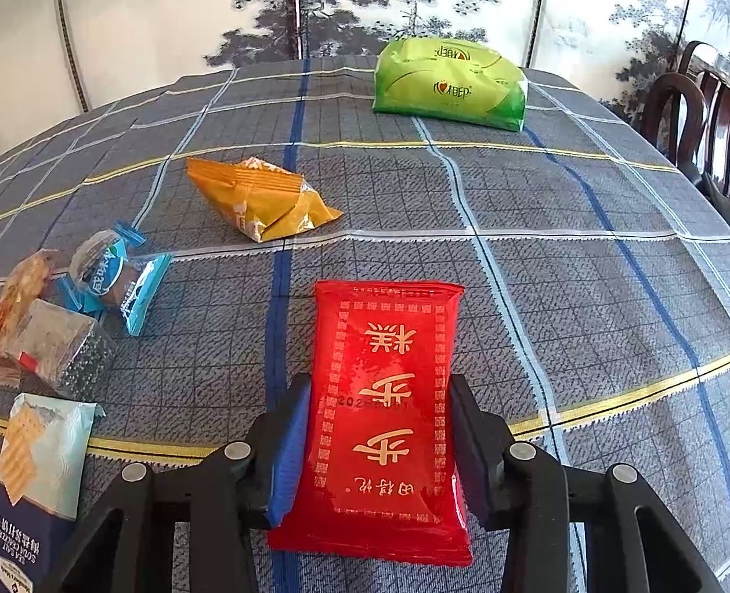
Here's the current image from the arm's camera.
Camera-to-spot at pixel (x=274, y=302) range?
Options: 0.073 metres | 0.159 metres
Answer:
0.159 metres
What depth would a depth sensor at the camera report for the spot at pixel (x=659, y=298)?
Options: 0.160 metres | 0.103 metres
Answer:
0.160 metres
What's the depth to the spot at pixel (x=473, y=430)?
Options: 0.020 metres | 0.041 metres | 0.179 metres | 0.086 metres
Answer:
0.086 metres
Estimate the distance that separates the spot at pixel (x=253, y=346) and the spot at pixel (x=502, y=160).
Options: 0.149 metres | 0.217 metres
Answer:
0.217 metres
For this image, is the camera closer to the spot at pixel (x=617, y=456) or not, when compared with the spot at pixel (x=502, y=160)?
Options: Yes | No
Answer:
Yes
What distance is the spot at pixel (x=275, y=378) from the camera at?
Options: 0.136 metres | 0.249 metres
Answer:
0.136 metres
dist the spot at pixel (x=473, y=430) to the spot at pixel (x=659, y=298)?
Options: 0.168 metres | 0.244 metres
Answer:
0.168 metres
